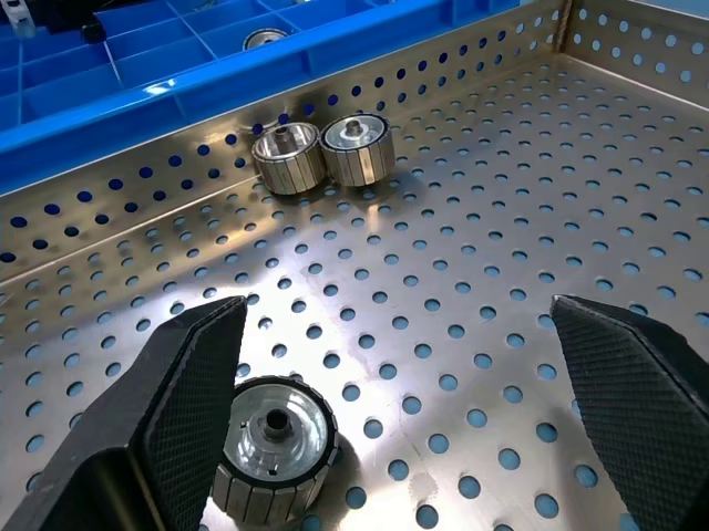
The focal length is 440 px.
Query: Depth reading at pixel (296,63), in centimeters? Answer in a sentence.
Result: I'd say 22.8 cm.
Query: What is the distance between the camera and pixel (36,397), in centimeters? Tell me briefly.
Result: Looks like 16.6 cm.
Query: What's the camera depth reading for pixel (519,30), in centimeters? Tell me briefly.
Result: About 28.2 cm from the camera.
